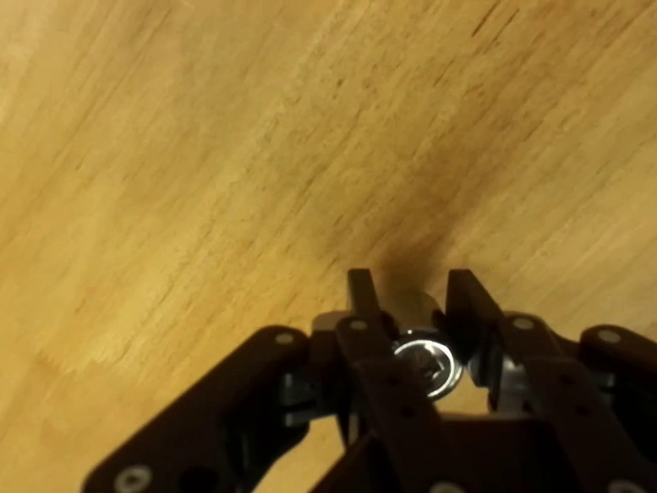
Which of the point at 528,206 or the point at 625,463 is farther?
the point at 528,206

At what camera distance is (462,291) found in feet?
0.509

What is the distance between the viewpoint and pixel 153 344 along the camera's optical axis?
0.726 ft

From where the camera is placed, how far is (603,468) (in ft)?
0.238

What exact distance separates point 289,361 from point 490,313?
0.060 meters

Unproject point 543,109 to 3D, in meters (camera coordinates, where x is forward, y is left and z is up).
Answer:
(0.166, -0.071, 0.045)

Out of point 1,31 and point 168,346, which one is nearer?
point 1,31

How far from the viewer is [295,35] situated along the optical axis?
0.553 feet

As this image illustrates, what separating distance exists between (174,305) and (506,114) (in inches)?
5.88

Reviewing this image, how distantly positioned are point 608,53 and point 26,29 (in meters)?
0.198

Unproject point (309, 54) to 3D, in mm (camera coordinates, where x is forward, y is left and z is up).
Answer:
(170, 6, 65)

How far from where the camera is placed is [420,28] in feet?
0.533

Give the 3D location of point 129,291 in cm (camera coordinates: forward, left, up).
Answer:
(21.4, 8.5, -1.9)

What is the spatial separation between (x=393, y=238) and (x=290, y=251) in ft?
0.132

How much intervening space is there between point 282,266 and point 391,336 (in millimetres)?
62

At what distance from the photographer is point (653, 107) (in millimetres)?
161

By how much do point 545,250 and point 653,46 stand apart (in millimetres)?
72

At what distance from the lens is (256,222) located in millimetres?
194

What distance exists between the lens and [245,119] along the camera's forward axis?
18.1cm

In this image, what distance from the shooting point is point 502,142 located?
0.562ft

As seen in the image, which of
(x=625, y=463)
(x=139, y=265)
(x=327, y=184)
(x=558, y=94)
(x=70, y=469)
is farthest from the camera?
(x=70, y=469)

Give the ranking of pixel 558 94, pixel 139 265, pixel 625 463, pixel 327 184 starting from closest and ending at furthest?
pixel 625 463, pixel 558 94, pixel 327 184, pixel 139 265
